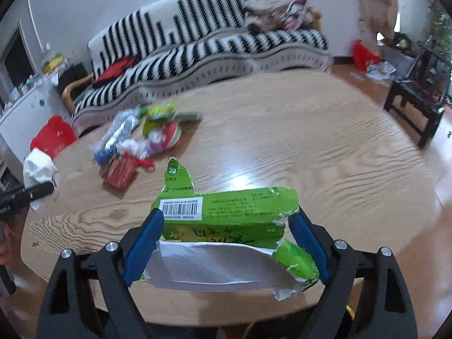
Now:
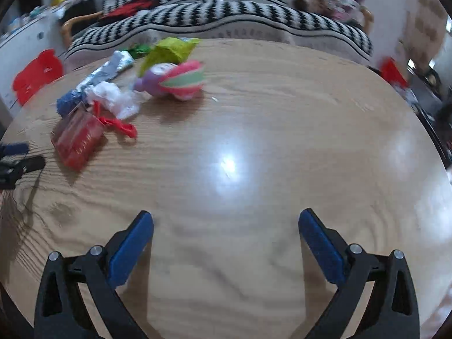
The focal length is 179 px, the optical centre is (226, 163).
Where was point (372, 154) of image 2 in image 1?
[292, 138]
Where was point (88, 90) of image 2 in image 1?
[118, 146]
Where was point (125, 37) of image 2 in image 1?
[121, 96]
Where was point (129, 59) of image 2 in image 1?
[135, 121]
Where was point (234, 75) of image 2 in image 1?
[202, 119]
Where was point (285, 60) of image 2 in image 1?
[236, 95]
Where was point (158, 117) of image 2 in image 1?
[164, 154]
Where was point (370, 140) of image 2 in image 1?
[293, 130]
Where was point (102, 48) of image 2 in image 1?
[104, 108]
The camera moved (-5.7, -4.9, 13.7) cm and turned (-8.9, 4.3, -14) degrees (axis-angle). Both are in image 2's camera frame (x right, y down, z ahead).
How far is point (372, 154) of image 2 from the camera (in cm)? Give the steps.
Same point in image 1: (292, 138)
Lens distortion: too large to triangulate
Estimated depth ~ 14.7 cm
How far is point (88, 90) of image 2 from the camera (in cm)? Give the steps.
Same point in image 1: (118, 146)
Lens distortion: too large to triangulate
Estimated depth ~ 16.5 cm
